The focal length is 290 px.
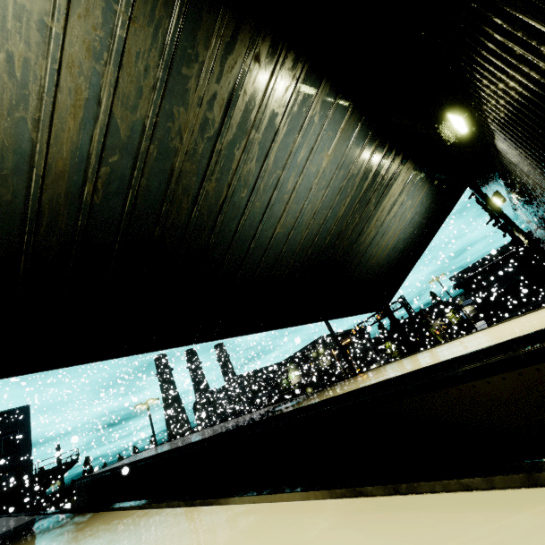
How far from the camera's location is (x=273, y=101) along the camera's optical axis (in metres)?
4.21

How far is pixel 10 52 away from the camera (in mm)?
2405

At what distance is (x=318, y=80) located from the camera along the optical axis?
4.50 meters

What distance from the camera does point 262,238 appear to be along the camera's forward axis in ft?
18.7

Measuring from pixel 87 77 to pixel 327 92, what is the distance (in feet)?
11.6

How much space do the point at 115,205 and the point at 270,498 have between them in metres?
3.68

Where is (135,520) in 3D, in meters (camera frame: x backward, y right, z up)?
(-1.50, -0.71, -1.28)

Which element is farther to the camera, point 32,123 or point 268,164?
point 268,164

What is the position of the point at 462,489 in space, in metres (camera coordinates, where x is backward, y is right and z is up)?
(-0.64, 0.41, -0.47)

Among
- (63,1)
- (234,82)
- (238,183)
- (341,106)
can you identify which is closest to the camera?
(63,1)

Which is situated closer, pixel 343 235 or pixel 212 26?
pixel 212 26

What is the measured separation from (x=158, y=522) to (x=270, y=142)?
15.1 ft

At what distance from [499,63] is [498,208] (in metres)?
9.98

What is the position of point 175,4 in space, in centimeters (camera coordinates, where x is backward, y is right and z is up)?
(-292, -101, 279)

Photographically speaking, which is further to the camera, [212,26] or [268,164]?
[268,164]

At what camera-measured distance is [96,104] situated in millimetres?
2953

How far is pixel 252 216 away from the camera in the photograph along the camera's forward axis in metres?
5.20

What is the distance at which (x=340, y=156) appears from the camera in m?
5.81

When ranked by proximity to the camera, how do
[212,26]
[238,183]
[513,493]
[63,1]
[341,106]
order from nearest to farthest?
[513,493]
[63,1]
[212,26]
[238,183]
[341,106]

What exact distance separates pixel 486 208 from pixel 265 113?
10.8 meters

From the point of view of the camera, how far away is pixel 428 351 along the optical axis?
16.1 feet

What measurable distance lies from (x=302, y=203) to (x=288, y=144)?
1344 mm

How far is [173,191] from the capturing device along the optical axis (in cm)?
399
